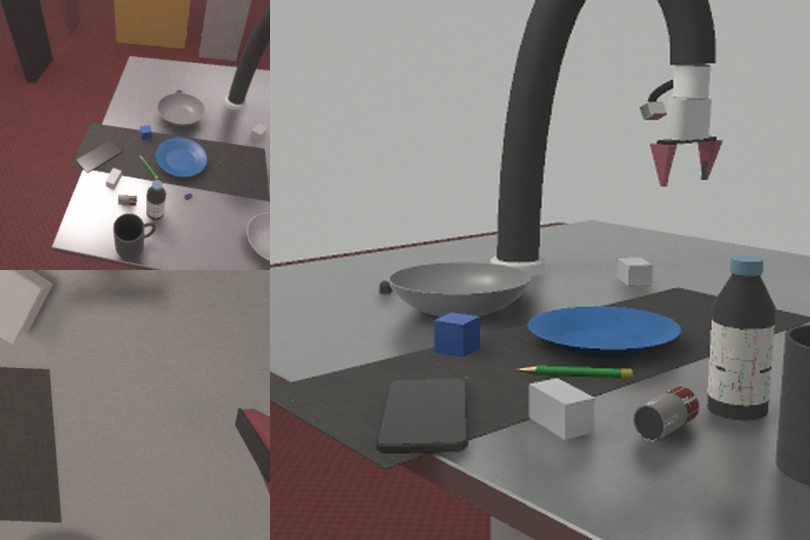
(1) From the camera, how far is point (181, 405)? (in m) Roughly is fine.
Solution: 0.30 m
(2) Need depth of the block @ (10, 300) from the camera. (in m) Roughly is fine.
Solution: 0.20 m
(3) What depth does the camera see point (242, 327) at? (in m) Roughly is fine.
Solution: 0.25 m
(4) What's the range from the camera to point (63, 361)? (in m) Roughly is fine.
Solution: 0.27 m
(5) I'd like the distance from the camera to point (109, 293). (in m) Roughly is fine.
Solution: 0.23 m
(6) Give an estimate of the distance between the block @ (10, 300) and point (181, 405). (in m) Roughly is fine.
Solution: 0.19 m
